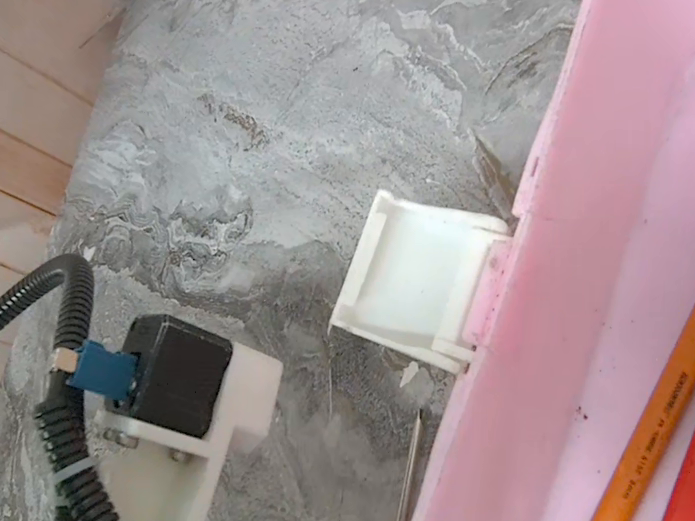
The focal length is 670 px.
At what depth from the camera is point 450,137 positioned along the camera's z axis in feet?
1.127

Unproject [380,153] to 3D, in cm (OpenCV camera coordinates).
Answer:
(1.8, -5.5, 37.6)

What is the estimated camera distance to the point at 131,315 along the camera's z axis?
0.506m

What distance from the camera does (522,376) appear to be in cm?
21.4

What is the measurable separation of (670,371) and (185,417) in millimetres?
156

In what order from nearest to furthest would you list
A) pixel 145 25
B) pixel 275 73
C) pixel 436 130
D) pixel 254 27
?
pixel 436 130 < pixel 275 73 < pixel 254 27 < pixel 145 25

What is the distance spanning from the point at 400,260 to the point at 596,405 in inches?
3.47

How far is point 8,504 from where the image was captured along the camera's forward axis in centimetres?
53.9

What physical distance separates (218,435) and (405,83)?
0.238 m

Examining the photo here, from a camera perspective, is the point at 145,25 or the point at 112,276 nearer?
the point at 112,276

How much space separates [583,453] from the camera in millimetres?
237

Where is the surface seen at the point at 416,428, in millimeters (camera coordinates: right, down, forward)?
(31, 71, 295)

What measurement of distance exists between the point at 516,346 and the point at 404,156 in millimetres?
173

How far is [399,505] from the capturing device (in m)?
0.287

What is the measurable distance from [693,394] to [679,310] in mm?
29

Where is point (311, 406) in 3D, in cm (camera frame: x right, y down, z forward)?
(-1.8, 7.1, 34.5)

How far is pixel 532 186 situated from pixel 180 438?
128 millimetres

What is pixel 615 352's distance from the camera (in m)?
0.242

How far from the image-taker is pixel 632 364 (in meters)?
0.236

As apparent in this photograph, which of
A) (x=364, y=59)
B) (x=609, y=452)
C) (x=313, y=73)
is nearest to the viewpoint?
(x=609, y=452)

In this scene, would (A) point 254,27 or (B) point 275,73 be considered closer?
(B) point 275,73

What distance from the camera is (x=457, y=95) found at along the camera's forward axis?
35.0cm

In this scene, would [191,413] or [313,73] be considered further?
[313,73]
